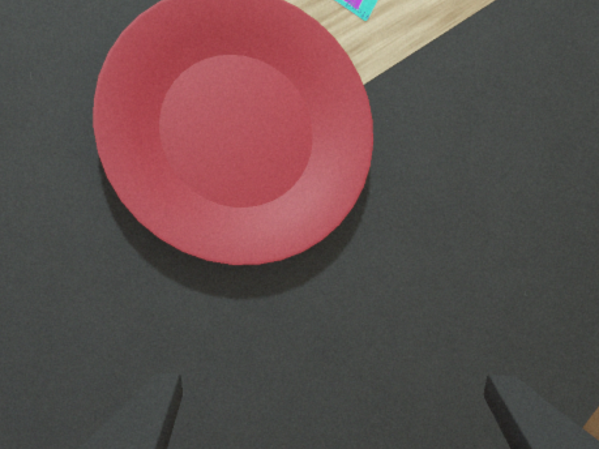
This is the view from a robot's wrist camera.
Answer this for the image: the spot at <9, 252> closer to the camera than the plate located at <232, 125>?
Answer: yes
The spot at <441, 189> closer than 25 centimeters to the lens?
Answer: no
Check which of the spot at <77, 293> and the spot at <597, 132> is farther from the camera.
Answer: the spot at <597, 132>
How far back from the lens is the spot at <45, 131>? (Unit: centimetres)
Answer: 38.9 centimeters
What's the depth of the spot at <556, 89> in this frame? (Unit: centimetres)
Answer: 54.7 centimeters
